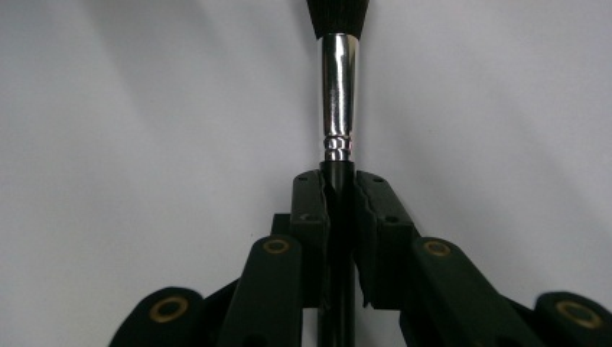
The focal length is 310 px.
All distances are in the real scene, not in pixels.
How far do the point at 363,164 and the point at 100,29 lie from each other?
12.1 centimetres

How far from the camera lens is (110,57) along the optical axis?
12.7 centimetres

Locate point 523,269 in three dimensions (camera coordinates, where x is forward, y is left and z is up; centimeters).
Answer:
(11.1, -7.8, -3.4)

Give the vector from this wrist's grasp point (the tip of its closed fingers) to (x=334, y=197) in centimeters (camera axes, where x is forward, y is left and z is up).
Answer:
(-2.3, 0.1, 0.0)

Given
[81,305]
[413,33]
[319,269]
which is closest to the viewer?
[319,269]

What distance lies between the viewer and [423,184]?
117 mm

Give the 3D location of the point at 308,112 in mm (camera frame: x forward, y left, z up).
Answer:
(122, -1, 24)

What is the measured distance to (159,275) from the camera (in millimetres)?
110

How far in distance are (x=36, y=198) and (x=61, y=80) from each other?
4.8cm

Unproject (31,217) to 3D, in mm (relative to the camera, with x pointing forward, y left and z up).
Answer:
(114, 101, -16)

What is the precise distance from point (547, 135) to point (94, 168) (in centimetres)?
17.4

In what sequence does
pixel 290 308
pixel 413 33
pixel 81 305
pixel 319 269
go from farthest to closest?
pixel 413 33
pixel 81 305
pixel 319 269
pixel 290 308

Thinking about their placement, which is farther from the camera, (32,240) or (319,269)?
(32,240)

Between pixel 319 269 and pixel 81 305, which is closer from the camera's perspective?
pixel 319 269

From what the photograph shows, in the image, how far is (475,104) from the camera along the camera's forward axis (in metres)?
0.12

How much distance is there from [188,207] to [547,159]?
0.449 ft

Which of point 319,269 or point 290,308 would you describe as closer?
point 290,308

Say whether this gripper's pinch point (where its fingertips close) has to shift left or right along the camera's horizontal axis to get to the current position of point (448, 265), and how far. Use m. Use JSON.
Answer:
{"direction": "right", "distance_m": 0.019}

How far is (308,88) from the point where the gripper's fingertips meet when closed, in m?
0.04

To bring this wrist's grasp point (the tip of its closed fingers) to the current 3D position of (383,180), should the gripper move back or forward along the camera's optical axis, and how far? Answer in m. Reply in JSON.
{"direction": "back", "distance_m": 0.022}

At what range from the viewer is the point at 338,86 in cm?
9.2

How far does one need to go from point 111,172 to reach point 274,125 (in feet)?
0.21

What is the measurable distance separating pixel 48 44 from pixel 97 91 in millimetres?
31

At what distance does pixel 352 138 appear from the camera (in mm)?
94

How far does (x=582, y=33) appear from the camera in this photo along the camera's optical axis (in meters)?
0.13

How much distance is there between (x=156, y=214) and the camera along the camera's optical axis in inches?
4.51

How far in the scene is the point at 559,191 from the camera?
11.7cm
